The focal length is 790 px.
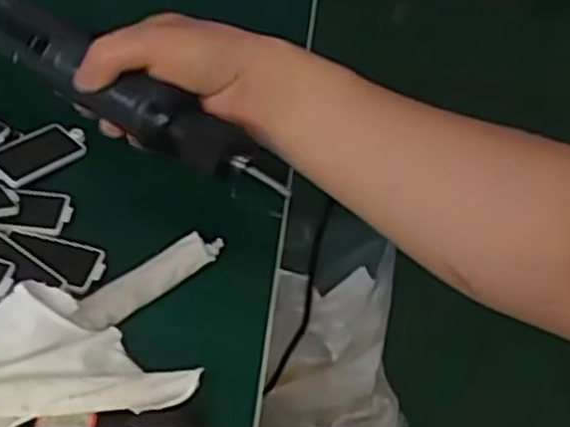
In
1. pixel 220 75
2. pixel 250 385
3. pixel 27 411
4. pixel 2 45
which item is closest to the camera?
pixel 27 411

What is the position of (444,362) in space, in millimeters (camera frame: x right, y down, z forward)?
(227, 214, 1156)

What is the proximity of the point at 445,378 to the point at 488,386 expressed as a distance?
61 millimetres

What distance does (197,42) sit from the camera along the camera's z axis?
444 millimetres

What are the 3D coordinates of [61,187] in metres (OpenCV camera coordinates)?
(-0.139, -0.016, 0.484)

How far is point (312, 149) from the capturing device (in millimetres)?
449

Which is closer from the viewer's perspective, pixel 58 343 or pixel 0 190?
pixel 58 343

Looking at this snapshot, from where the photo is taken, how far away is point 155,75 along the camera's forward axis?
44.8 centimetres

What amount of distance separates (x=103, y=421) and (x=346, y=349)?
54.4 centimetres

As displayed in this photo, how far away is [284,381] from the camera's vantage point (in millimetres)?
876

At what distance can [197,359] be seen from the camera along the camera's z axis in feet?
1.333

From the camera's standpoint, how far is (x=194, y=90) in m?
0.455

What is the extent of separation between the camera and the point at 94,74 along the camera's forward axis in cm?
44.3

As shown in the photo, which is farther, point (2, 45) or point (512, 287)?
point (2, 45)

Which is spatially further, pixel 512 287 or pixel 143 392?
pixel 512 287

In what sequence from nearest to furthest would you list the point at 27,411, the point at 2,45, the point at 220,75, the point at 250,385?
the point at 27,411 → the point at 250,385 → the point at 220,75 → the point at 2,45

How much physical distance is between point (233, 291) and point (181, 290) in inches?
1.20

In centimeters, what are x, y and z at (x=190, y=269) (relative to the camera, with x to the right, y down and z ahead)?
(-5.3, 3.1, 44.4)

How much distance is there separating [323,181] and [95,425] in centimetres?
18.6

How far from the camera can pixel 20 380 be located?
0.363m

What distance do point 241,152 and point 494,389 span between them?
2.780 ft

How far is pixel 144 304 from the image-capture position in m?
0.428

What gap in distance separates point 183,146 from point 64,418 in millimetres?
163
